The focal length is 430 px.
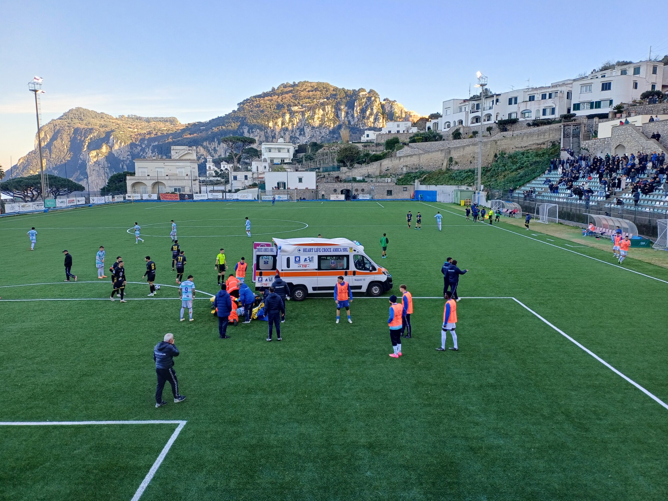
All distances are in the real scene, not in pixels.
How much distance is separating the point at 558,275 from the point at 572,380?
39.7ft

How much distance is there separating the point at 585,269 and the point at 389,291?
1165cm

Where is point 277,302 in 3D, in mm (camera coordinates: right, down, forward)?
(-1645, 1504, 12525)

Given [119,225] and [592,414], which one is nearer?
[592,414]

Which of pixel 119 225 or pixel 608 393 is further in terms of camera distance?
pixel 119 225

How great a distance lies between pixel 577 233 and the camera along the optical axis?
117 feet

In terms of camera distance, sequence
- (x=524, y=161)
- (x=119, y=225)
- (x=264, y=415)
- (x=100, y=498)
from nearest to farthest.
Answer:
(x=100, y=498) → (x=264, y=415) → (x=119, y=225) → (x=524, y=161)

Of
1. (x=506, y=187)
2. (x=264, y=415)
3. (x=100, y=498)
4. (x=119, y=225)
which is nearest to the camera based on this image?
(x=100, y=498)

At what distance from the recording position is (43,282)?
1985 cm

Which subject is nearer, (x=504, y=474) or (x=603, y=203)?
(x=504, y=474)

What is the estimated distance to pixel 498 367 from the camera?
1091cm

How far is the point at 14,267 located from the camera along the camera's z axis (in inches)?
911

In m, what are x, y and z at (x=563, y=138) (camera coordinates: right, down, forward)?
(37.12, -18.18, 70.04)

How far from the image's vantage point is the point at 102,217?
173ft

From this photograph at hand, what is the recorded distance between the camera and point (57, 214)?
5682cm

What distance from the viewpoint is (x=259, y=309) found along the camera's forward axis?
580 inches

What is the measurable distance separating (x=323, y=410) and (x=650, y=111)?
248ft

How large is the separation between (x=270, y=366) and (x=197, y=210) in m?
55.4

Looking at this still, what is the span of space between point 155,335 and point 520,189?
5882 cm

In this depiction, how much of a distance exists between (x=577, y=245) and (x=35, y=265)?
33.8 metres

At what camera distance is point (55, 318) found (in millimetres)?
14800

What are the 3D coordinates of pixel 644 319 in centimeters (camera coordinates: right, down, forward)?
(1045, 232, 1458)

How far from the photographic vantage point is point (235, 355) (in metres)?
11.7
